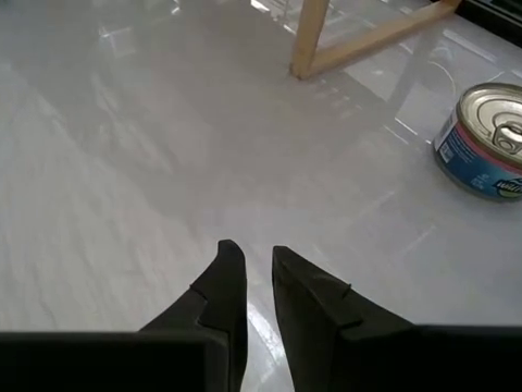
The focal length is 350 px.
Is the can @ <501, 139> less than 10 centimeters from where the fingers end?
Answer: No.
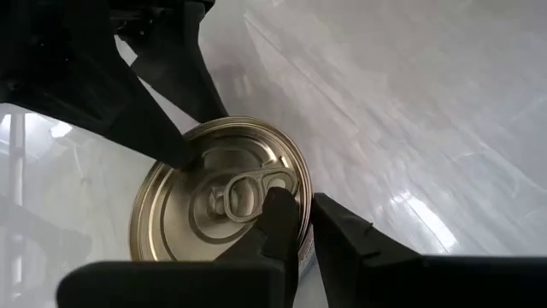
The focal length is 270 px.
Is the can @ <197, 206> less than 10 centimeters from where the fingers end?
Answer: Yes.
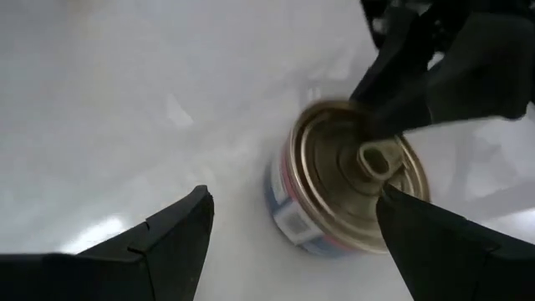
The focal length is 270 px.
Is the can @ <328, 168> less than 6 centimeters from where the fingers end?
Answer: Yes.
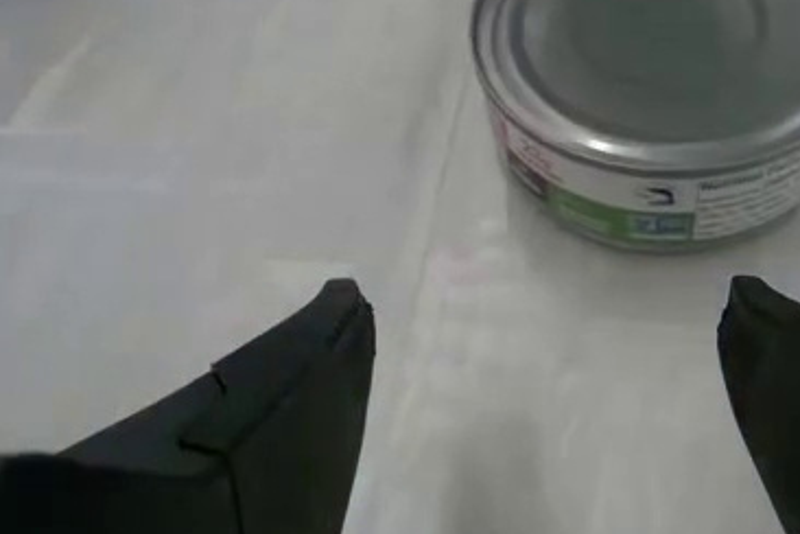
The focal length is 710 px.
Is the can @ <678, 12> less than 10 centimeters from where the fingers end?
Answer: Yes.
